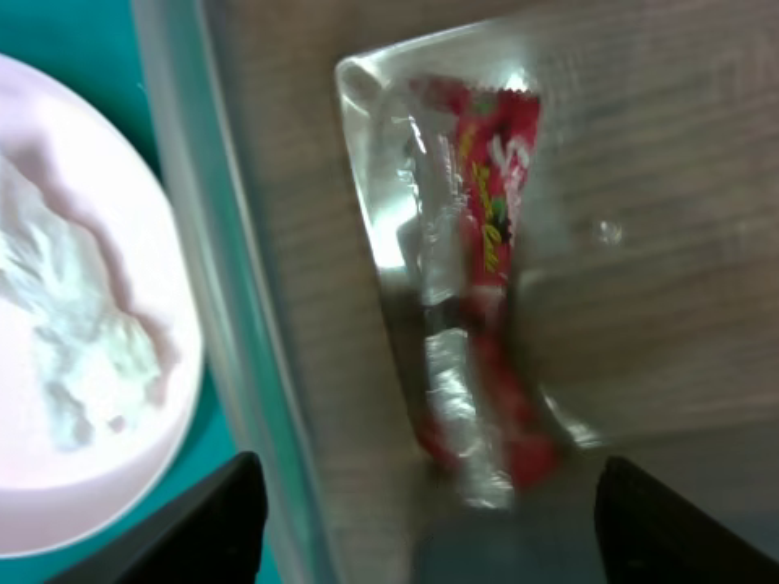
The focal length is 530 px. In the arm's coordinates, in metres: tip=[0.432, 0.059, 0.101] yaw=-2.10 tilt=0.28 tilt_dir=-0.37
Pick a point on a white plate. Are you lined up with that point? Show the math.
White plate: pixel (17, 497)
Spot straight below the gripper: (440, 356)
Offset right in the image ≈ -0.173 m
Offset up in the image ≈ -0.069 m
Image right, in the arm's axes = (cos(yaw), sin(yaw)) = (cos(-2.10), sin(-2.10)) = (-0.505, -0.863)
Image up, in the arm's axes = (-sin(yaw), cos(yaw)) = (0.863, -0.505)
Move = offset right * image right + offset up * image up = -0.173 * (-0.505, -0.863) + (-0.069) * (0.863, -0.505) = (0.028, 0.184) m
Goal = tip + move = (0.432, 0.059) + (0.028, 0.184) = (0.460, 0.243) m
Distance to move = sqrt(0.028^2 + 0.184^2) = 0.186 m
Lined up (within 0.02 m)? 0.186 >= 0.02, so no
